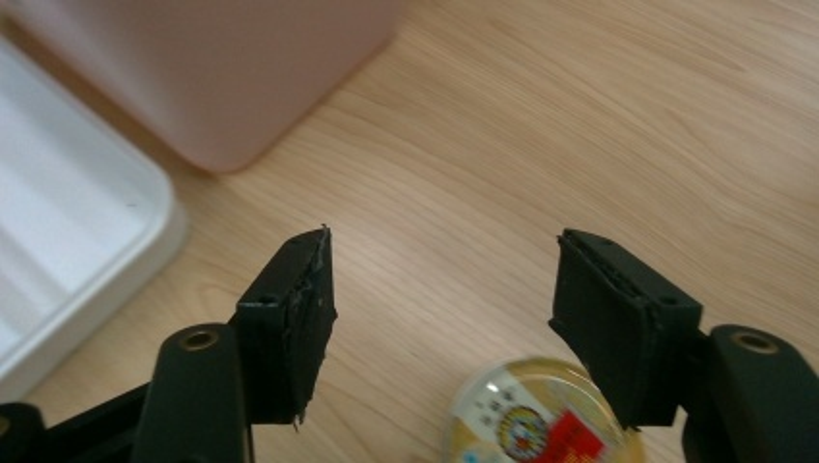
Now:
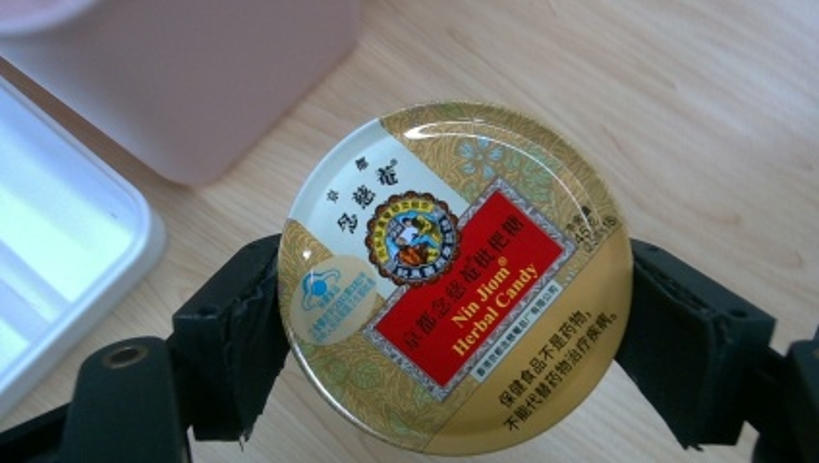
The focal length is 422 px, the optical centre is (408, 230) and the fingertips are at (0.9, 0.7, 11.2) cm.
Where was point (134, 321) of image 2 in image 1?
[145, 321]
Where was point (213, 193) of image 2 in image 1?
[240, 182]
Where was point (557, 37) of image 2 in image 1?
[606, 25]
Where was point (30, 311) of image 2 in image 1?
[21, 300]
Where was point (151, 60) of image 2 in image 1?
out of view
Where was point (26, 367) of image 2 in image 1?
[17, 362]
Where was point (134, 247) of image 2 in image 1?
[147, 233]
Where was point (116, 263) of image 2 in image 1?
[125, 250]
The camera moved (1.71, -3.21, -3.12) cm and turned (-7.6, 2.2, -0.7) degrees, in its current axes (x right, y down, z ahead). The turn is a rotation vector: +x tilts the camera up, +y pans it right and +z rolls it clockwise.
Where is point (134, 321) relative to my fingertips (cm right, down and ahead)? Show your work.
Match in image 1: (145, 321)
Lens distortion: small
Corrected for the turn = (145, 321) rotated by (7.6, -2.2, 0.7) degrees = (127, 262)
Disparity in y = 262 - 321 = -59 px
Pixels from centre = 262 - 230 = 32 px
Depth = (focal length × move down - pixels from centre × move ahead) / disparity = (422 × (-3.21) - 32 × (-3.12)) / (-59) = (-1354.62 - (-99.84)) / (-59) = -1254.78 / (-59) = 21.3 cm
Right of the camera ≈ -14.1 cm
Down from the camera ≈ 4.6 cm
Offset = (right, down, depth) - fingertips = (-14.1, 4.6, 21.3) - (0.9, 0.7, 11.2) = (-15.0, 3.9, 10.1) cm
Is that point where the fingertips would close? no
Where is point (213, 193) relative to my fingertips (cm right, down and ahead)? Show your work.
Match in image 1: (240, 182)
Lens distortion: small
Corrected for the turn = (240, 182) rotated by (7.6, -2.2, 0.7) degrees = (217, 121)
Disparity in y = 121 - 193 = -72 px
Pixels from centre = 121 - 230 = -109 px
Depth = (focal length × move down - pixels from centre × move ahead) / disparity = (422 × (-3.21) - (-109) × (-3.12)) / (-72) = (-1354.62 - 340.08) / (-72) = -1694.7 / (-72) = 23.5 cm
Right of the camera = (x - centre x) × depth / focal length = (213 - 408) × 23.5 / 422 = -10.9 cm
Down from the camera = (y - centre y) × depth / focal length = (193 - 230) × 23.5 / 422 = -2.1 cm
Offset = (right, down, depth) - fingertips = (-10.9, -2.1, 23.5) - (0.9, 0.7, 11.2) = (-11.8, -2.8, 12.3) cm
Is that point where the fingertips would close? no
